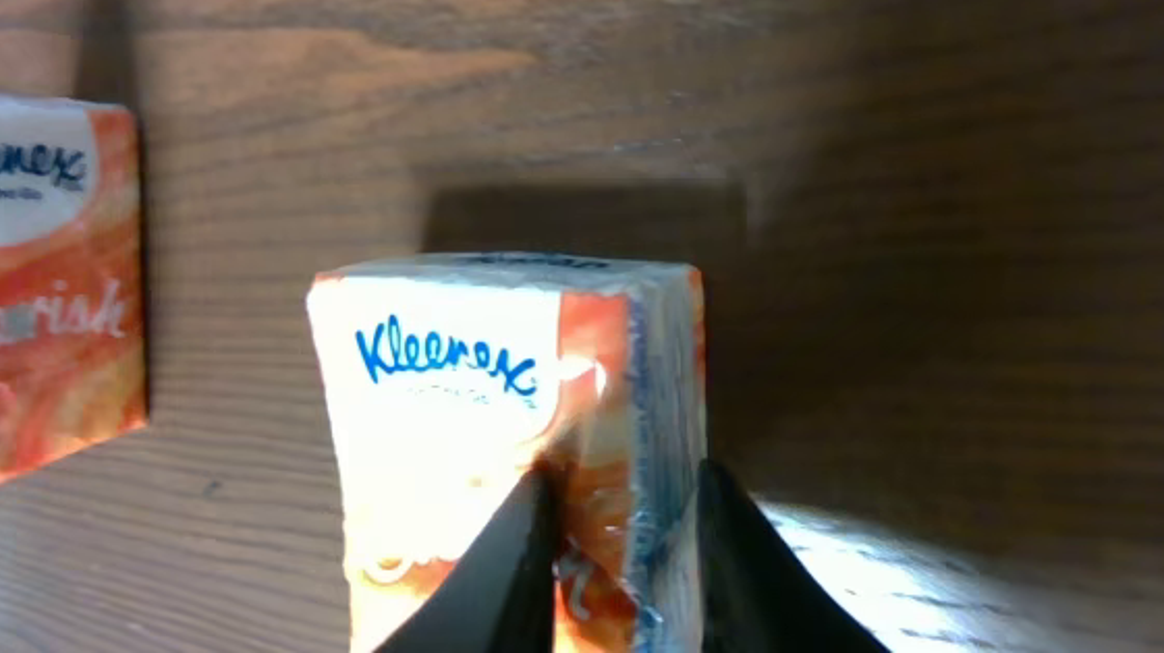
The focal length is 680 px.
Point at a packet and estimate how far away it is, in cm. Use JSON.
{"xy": [511, 361], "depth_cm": 8.6}
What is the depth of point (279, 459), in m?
0.143
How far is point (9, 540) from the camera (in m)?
0.194
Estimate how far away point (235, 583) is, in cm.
15.6
